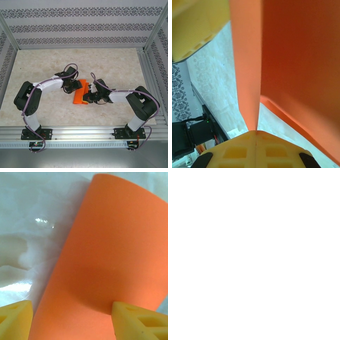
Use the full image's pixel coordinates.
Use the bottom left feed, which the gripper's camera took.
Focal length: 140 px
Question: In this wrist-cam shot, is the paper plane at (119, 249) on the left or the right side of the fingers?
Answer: Right

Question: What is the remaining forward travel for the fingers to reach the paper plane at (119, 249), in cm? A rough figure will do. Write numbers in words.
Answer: One centimetre

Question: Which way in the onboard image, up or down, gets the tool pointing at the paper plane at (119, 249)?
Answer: Up

